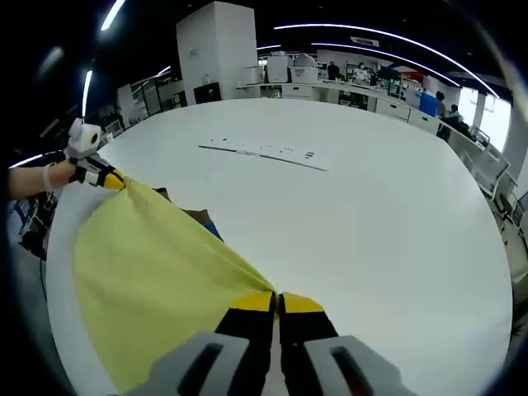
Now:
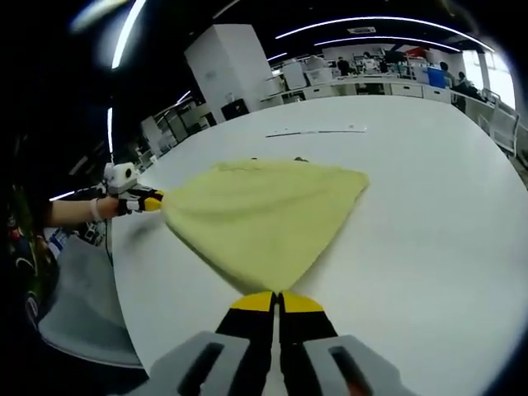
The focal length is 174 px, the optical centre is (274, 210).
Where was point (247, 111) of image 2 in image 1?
[220, 98]
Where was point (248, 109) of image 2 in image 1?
[221, 95]
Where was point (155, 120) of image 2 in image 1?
[132, 89]
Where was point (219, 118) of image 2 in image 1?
[191, 99]
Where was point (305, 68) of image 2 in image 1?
[291, 64]
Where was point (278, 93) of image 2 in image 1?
[256, 84]
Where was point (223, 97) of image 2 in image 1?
[199, 78]
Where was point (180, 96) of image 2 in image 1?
[162, 67]
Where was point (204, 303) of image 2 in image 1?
out of view
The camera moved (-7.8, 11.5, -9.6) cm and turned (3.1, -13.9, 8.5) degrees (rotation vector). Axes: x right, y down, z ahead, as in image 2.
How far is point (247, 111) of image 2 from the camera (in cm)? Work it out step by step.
Match in image 1: (220, 98)
Lens distortion: too large to triangulate
Depth by eye ≈ 246.0 cm
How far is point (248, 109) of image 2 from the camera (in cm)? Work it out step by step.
Match in image 1: (221, 95)
Lens distortion: too large to triangulate
Depth by eye ≈ 244.3 cm
